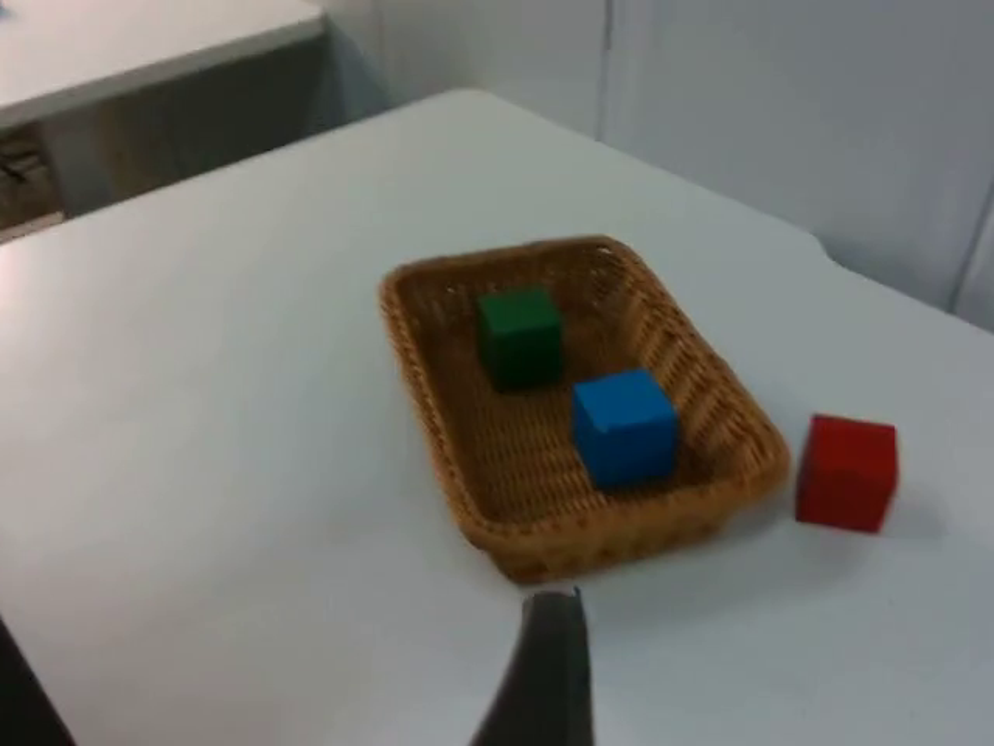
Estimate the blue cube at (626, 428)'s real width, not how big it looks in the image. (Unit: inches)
2.7 in

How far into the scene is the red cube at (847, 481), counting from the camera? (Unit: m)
0.549 m

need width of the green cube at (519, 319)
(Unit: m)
0.059 m

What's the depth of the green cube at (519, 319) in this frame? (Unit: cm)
64.3 cm

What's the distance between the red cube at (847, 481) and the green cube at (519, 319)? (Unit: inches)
9.1 in

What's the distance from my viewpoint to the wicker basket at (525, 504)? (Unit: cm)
58.2 cm

